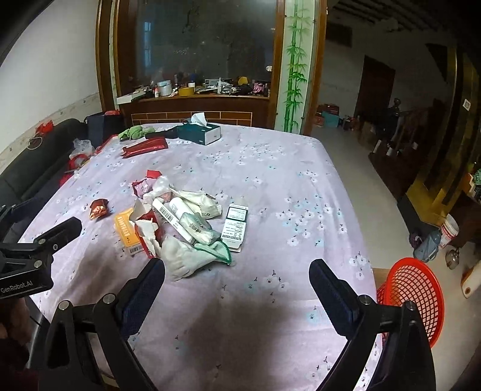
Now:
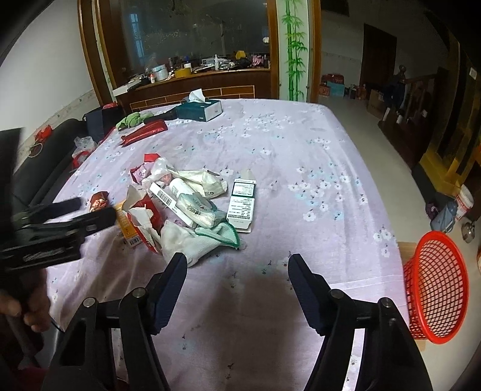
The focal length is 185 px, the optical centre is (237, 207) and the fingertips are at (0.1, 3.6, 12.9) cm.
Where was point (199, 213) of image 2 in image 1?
[199, 231]
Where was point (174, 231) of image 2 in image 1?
[175, 245]
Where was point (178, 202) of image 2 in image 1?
[181, 220]
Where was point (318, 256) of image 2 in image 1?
[299, 277]
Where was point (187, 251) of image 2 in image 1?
[186, 263]
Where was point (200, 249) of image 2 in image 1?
[197, 262]
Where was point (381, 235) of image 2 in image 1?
[356, 261]
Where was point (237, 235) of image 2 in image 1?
[229, 253]
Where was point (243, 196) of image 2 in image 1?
[236, 220]
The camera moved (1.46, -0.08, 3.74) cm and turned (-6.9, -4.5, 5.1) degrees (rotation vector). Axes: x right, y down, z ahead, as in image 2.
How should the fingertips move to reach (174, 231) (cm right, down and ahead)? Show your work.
In image 1: (175, 245)
Lens distortion: small
Corrected for the turn = (175, 245) rotated by (6.9, 4.5, -5.1) degrees = (194, 226)
Parallax in x = 194 - 174 = 20 px
Pixels from centre = 194 - 237 = -43 px
Depth = (focal length * move right - pixels from centre * move ahead) / parallax = (185 * 1.46 - (-43) * 3.74) / 20 = (270.1 - (-160.82)) / 20 = 430.92 / 20 = 21.5 cm
Right of the camera ≈ -7.6 cm
Down from the camera ≈ 3.0 cm
From the fingertips = (right, down, depth) - fingertips = (-7.6, 3.0, 21.5) - (0.1, 3.6, 12.9) = (-7.7, -0.6, 8.6) cm
Between the fingers? no
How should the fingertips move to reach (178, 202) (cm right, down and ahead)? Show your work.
In image 1: (181, 220)
Lens distortion: small
Corrected for the turn = (181, 220) rotated by (6.9, 4.5, -5.1) degrees = (197, 202)
Parallax in x = 197 - 178 = 19 px
Pixels from centre = 197 - 237 = -40 px
Depth = (focal length * move right - pixels from centre * move ahead) / parallax = (185 * 1.46 - (-40) * 3.74) / 19 = (270.1 - (-149.6)) / 19 = 419.7 / 19 = 22.1 cm
Right of the camera ≈ -7.2 cm
Down from the camera ≈ -0.6 cm
From the fingertips = (right, down, depth) - fingertips = (-7.2, -0.6, 22.1) - (0.1, 3.6, 12.9) = (-7.3, -4.2, 9.2) cm
Between the fingers? no
